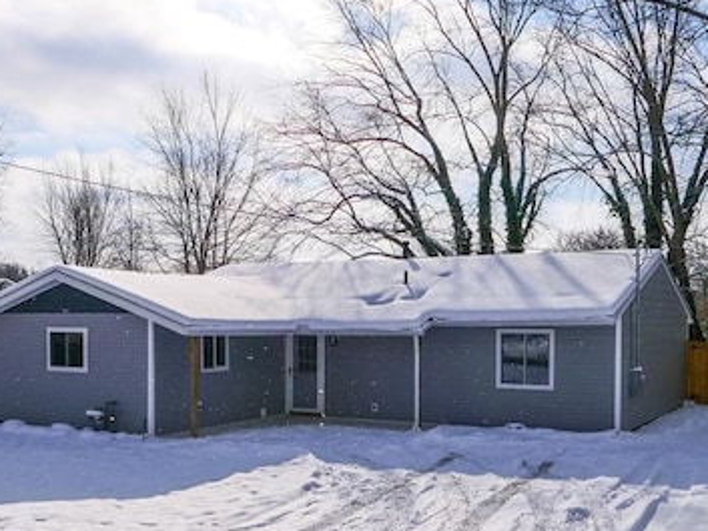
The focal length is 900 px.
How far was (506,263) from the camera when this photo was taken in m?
19.7

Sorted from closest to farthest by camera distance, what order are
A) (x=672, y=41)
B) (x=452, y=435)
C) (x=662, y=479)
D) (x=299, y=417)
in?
(x=662, y=479), (x=452, y=435), (x=299, y=417), (x=672, y=41)

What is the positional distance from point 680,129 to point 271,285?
1360 cm

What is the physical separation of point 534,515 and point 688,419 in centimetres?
1053

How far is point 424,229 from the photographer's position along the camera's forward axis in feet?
106

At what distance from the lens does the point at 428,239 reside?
1269 inches

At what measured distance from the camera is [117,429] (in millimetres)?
15528

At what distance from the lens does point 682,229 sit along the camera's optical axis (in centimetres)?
2867

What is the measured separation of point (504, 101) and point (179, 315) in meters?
19.5

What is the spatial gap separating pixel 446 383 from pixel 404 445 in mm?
2807

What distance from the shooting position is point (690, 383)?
73.5 feet

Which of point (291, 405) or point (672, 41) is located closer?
point (291, 405)

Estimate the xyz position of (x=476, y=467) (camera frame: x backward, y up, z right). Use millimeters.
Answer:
(-12723, -2808, 1674)

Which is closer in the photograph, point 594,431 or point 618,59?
point 594,431

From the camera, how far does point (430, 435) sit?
50.8ft

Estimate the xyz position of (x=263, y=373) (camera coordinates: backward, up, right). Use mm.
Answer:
(-18078, -2185, -1818)

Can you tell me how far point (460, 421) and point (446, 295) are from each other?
2.45 m

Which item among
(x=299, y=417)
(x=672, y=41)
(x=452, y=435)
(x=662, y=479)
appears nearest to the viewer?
(x=662, y=479)

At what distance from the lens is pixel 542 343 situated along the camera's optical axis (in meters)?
16.6

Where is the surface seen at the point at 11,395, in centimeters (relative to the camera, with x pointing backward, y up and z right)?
(-1657, -249, -653)

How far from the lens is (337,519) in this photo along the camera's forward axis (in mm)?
9275

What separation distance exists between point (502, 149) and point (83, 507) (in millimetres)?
24475

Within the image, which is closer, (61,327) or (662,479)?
(662,479)
